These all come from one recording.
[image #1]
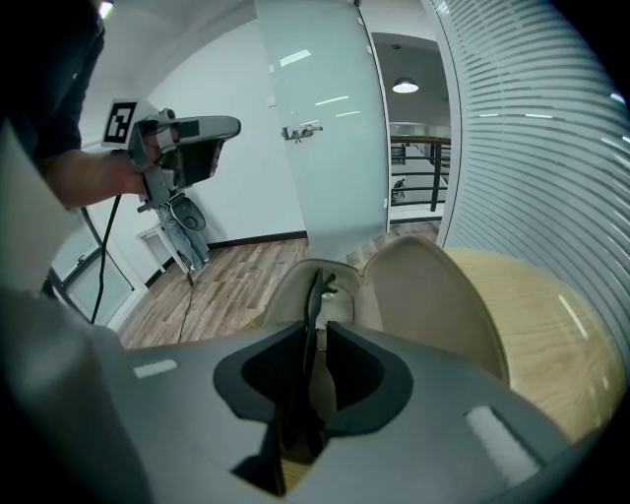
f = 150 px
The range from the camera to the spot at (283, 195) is 4.9 feet.
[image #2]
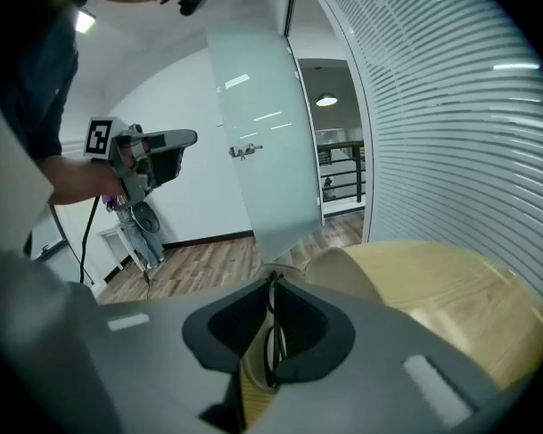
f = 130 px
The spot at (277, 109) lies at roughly 3.1 feet from the camera.
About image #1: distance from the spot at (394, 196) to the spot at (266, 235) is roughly 5.5 feet
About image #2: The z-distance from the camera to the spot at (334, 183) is 6.2 feet.
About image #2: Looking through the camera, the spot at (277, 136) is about 3.4 feet away.
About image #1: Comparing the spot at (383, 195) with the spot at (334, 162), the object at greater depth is the spot at (383, 195).
